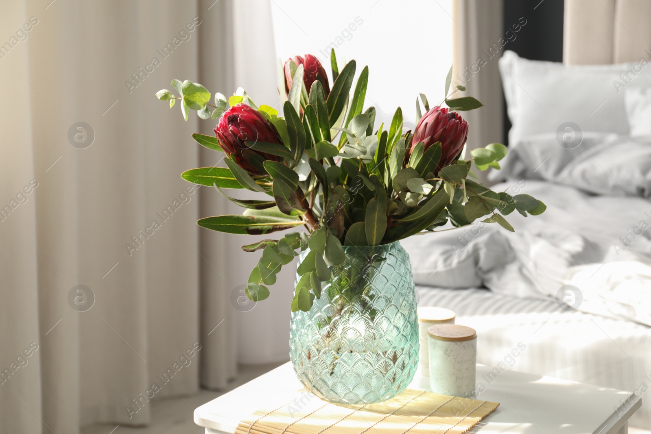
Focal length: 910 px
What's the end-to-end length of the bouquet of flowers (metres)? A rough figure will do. 0.5
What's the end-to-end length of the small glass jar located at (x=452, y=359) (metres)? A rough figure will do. 0.1
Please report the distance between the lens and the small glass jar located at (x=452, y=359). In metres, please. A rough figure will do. 1.4
